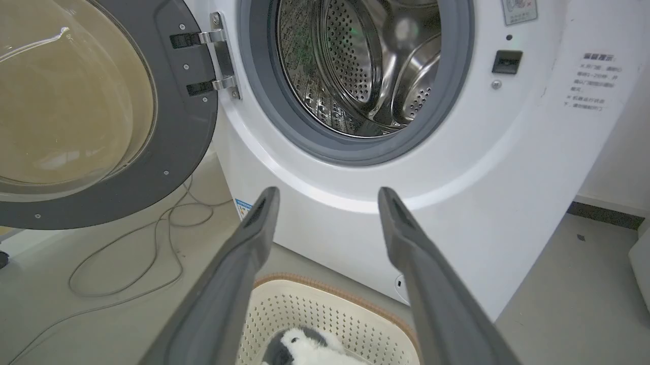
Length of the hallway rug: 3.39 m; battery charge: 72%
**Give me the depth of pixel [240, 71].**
43.5 cm

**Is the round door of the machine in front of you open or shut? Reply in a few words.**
It's open.

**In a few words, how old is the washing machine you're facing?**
Can't tell from the photo.

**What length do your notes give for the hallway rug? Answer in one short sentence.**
The hallway rug is 3.39 m long.

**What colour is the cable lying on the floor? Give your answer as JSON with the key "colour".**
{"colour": "grey"}

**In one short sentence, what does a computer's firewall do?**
It filters network traffic to block unwanted connections.

